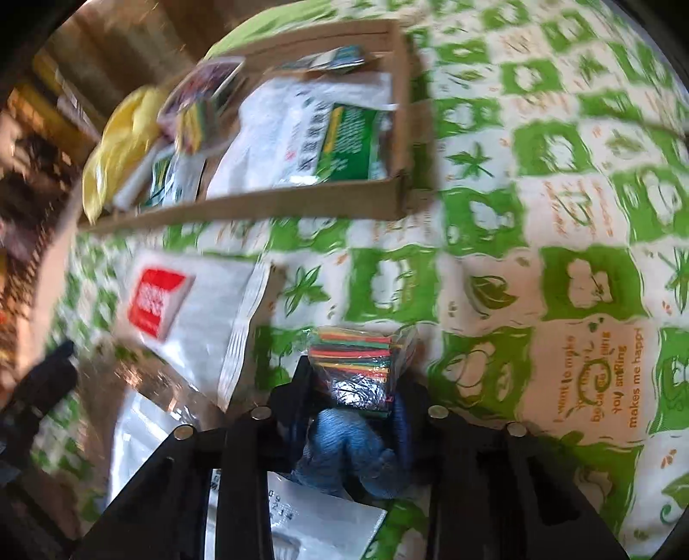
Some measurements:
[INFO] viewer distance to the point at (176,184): 15 cm
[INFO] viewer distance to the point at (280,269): 13 cm
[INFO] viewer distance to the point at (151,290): 13 cm
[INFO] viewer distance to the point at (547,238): 9 cm
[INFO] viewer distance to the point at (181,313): 12 cm
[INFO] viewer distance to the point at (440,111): 13 cm
